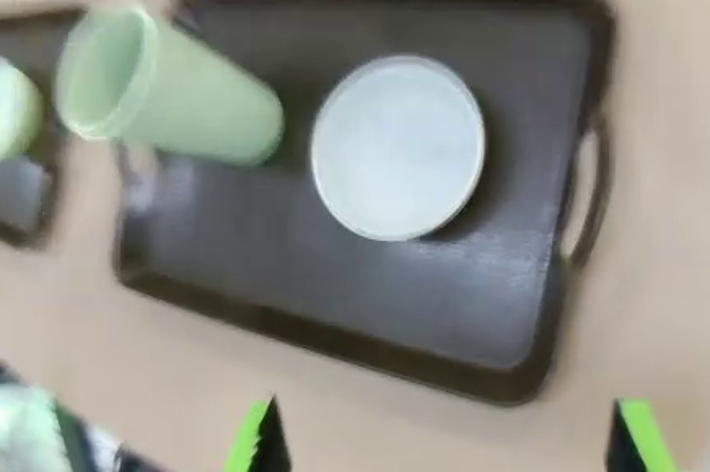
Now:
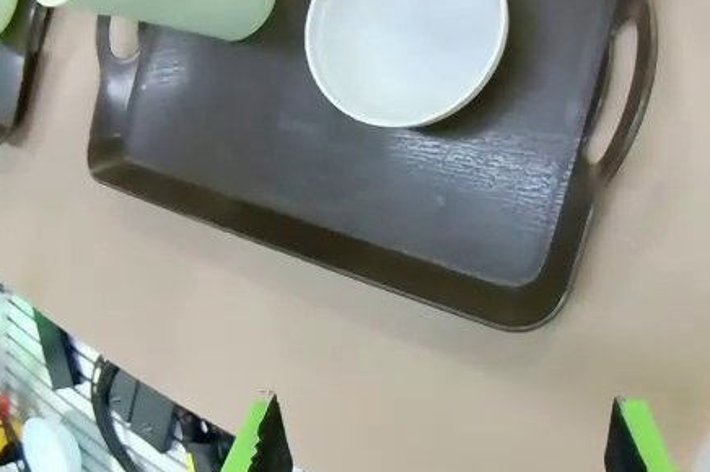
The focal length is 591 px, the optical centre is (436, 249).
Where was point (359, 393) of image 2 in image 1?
[372, 470]
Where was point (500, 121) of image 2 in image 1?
[484, 224]
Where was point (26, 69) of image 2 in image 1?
[48, 181]
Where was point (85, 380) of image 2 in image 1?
[105, 469]
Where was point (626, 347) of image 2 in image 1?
[606, 414]
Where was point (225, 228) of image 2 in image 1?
[246, 329]
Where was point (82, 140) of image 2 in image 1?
[103, 248]
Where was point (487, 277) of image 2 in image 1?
[480, 362]
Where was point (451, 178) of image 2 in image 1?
[444, 278]
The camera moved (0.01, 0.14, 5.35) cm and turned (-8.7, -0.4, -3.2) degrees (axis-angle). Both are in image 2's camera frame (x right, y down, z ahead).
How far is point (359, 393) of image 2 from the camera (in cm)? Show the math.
In image 1: (372, 470)
Lens distortion: too large to triangulate
Depth ≈ 39.0 cm
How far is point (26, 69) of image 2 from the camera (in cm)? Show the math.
In image 1: (48, 181)
Lens distortion: too large to triangulate
Depth ≈ 46.2 cm
